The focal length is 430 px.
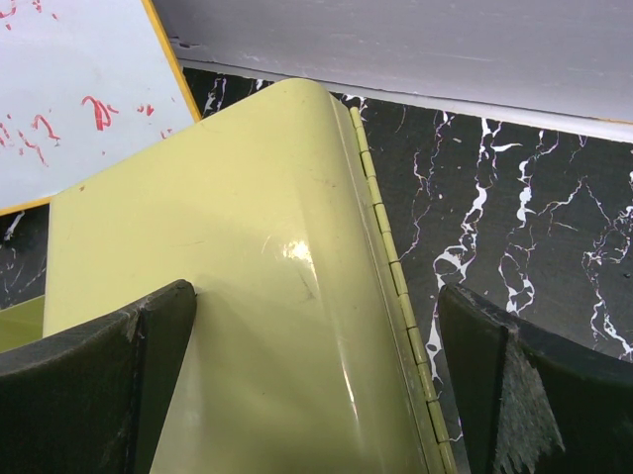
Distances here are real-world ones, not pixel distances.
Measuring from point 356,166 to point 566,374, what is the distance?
0.11 metres

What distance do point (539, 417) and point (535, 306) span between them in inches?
9.84

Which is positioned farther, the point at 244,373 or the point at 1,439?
the point at 244,373

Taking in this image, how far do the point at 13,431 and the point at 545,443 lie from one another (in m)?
0.09

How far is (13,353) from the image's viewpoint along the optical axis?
0.09m

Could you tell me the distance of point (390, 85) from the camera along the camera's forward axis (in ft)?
1.31

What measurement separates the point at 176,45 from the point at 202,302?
1.398 feet

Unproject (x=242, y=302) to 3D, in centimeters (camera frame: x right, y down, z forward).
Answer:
(-2.5, 2.2, 14.6)

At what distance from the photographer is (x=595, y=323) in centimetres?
28.3

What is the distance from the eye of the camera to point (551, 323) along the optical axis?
0.29 m

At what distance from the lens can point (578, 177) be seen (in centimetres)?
32.1

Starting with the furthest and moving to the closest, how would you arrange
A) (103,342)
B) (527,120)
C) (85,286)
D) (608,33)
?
(527,120), (608,33), (85,286), (103,342)

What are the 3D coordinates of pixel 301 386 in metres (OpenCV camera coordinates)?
(-0.004, 0.045, 0.128)

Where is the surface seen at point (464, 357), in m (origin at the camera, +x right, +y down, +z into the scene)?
(0.042, 0.034, 0.120)

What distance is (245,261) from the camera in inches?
5.91

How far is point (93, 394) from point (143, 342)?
2.3cm

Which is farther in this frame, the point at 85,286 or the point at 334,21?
the point at 334,21

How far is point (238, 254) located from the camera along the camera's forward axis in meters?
0.15

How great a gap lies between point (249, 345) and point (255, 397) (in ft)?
0.05

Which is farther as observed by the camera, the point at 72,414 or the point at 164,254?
the point at 164,254

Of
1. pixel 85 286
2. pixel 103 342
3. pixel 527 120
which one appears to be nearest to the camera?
pixel 103 342

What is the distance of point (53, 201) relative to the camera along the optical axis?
0.683ft

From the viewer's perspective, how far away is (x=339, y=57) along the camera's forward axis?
403mm
